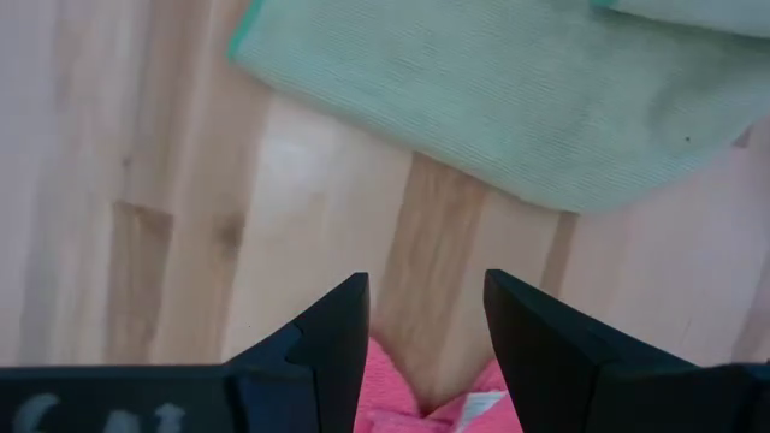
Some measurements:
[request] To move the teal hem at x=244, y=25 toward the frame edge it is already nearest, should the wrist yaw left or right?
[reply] right
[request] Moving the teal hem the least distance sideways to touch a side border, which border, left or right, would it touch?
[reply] left
